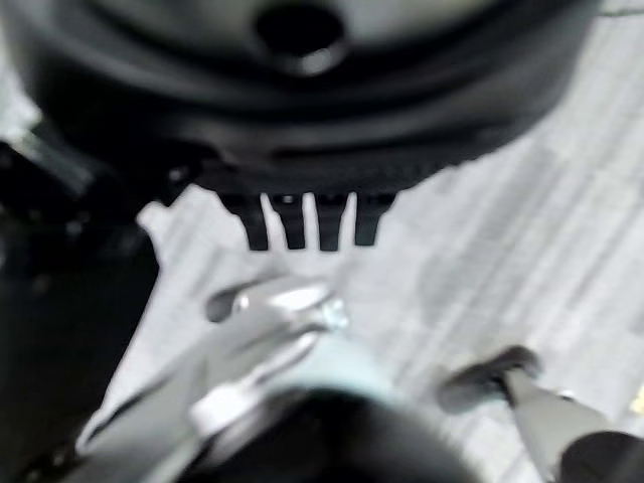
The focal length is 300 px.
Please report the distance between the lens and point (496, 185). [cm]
Approximately 58.7cm
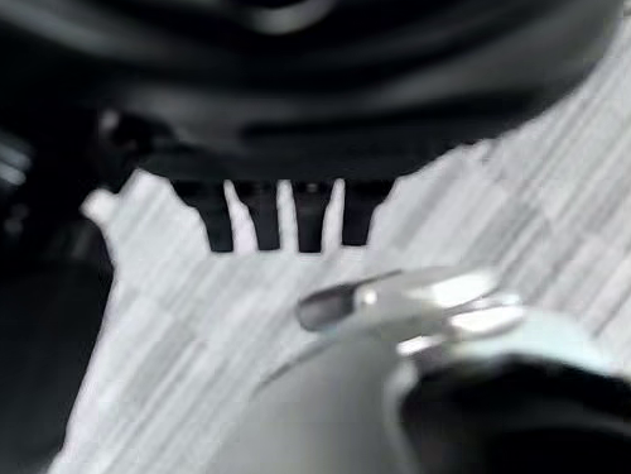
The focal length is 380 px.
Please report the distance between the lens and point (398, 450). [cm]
Approximately 9.4cm
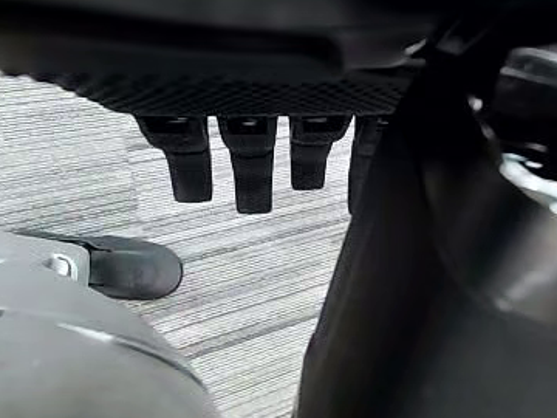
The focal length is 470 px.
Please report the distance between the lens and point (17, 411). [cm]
Approximately 8.0cm
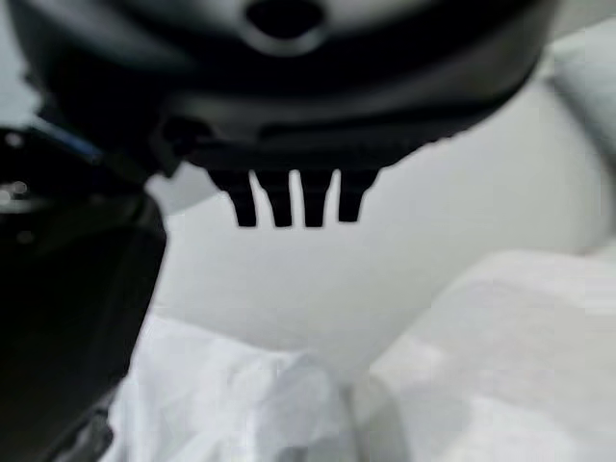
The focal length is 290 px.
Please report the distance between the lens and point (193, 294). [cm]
Approximately 38.5cm
